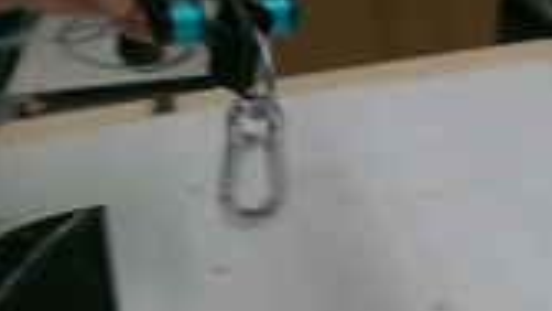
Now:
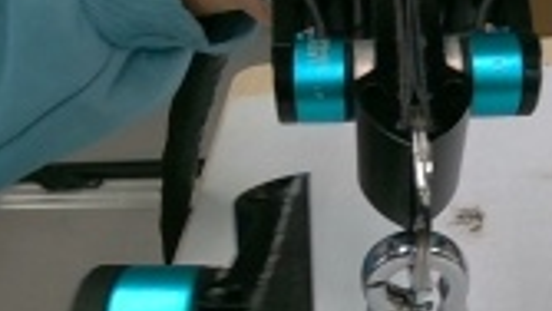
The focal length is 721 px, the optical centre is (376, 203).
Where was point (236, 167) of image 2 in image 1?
[11, 204]
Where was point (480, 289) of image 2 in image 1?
[258, 267]
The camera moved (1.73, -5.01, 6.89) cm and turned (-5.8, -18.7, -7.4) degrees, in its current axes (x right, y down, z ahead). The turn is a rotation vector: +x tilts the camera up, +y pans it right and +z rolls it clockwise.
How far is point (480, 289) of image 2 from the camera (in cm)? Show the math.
Match in image 1: (258, 267)
Lens distortion: small
Corrected for the turn = (258, 267) rotated by (5.8, 18.7, 7.4) degrees = (492, 193)
Parallax in y = 193 − 289 = -96 px
Pixels from centre = 193 − 203 = -10 px
Depth = (focal length × move down − pixels from centre × move ahead) / parallax = (721 × (-5.01) − (-10) × 6.89) / (-96) = (-3612.21 − (-68.9)) / (-96) = -3543.31 / (-96) = 36.9 cm
